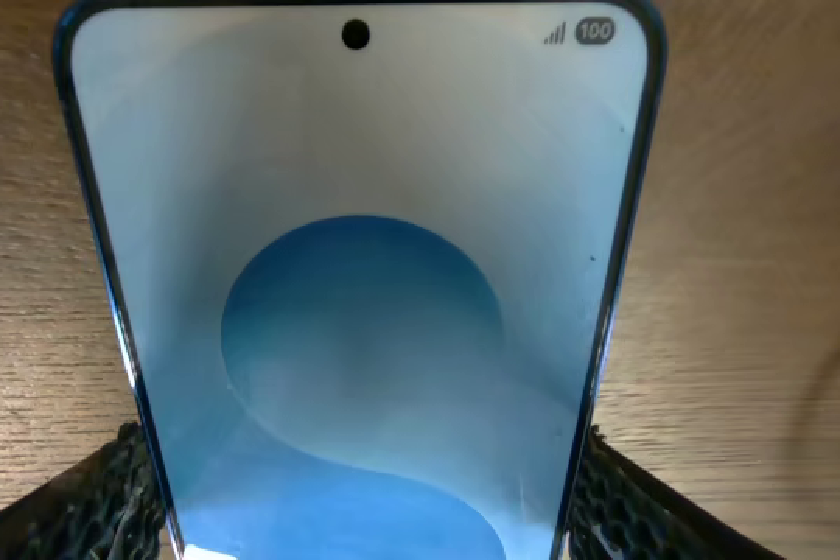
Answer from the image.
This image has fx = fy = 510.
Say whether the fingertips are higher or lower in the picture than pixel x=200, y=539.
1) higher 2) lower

1) higher

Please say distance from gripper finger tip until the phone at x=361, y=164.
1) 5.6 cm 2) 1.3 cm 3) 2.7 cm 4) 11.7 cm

1) 5.6 cm

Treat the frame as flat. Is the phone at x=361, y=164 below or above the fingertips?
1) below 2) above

2) above

